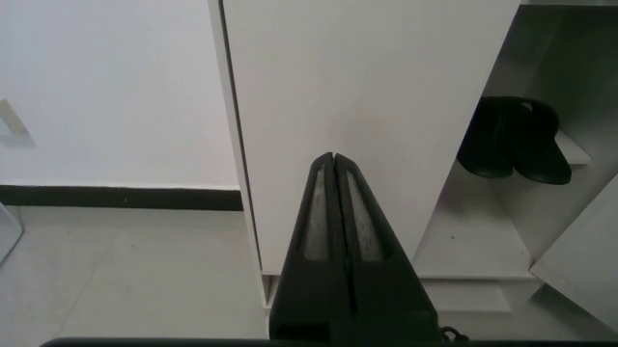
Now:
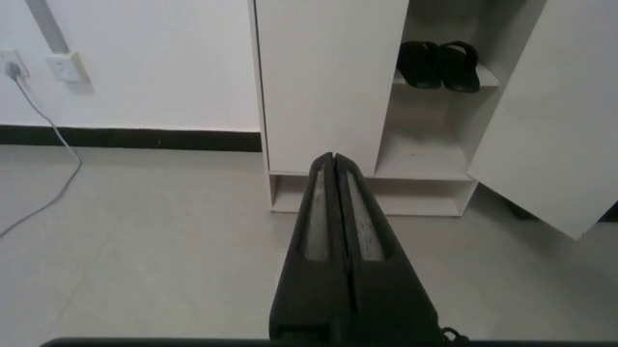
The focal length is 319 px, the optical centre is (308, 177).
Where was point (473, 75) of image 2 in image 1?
[557, 152]
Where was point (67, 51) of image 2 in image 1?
out of view
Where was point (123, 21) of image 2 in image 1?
[61, 60]
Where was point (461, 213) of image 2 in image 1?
[513, 310]
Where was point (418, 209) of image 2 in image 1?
[456, 303]
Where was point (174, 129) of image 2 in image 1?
[142, 187]
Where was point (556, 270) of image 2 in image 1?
out of view
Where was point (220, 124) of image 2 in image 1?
[200, 182]
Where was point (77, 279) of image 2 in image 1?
out of view
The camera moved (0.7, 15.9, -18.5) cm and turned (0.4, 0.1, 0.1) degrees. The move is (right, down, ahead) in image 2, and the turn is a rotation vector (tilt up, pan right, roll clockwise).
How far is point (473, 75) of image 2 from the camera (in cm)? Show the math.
Match in image 1: (557, 152)
Lens distortion: small
Corrected for the turn = (557, 152) rotated by (-0.4, -0.1, -0.1) degrees = (556, 154)
Disparity in x = 556 − 473 = 83 px
Pixels from centre = 556 − 308 = 248 px
Depth = (focal length × move right − pixels from centre × move ahead) / disparity = (319 × 0.7 − 248 × (-18.5)) / 83 = (223.3 − (-4588)) / 83 = 4811.3 / 83 = 58.0 cm
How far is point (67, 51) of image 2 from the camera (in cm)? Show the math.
Match in image 1: out of view, so can't triangulate
Depth by eye ≈ 74.1 cm
